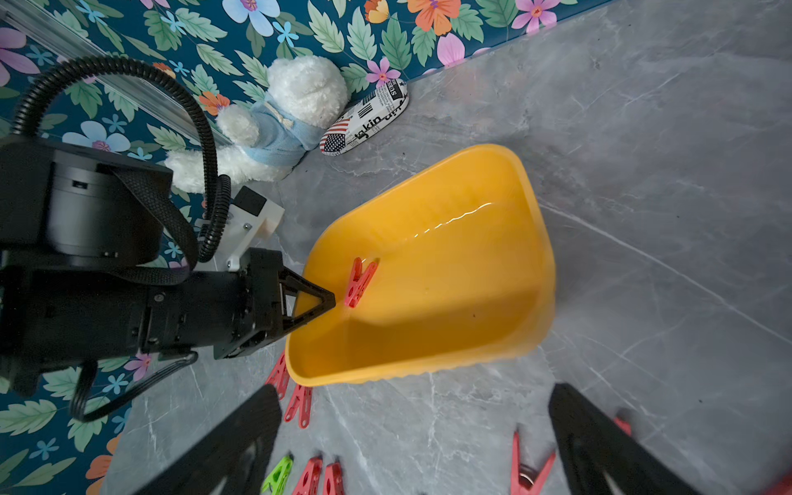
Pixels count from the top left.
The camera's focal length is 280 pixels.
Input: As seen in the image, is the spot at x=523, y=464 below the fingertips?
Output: Yes.
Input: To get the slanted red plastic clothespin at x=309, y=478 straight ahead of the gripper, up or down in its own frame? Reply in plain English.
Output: In the gripper's own frame, pointing straight at the slanted red plastic clothespin at x=309, y=478 requires the gripper to move down.
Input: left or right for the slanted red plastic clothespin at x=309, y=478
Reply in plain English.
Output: In this image, the slanted red plastic clothespin at x=309, y=478 sits on the gripper's left.
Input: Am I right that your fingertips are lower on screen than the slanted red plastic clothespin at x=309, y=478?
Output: No.
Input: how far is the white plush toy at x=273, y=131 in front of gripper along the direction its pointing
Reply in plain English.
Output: The forward offset of the white plush toy at x=273, y=131 from the gripper's fingertips along the approach axis is 0.383m.
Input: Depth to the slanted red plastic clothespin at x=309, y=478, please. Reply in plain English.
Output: The depth of the slanted red plastic clothespin at x=309, y=478 is 0.273m.
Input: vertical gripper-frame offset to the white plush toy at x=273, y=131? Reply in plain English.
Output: On the wrist cam picture, the white plush toy at x=273, y=131 is away from where the fingers aim, vertically, by 0.040m up.
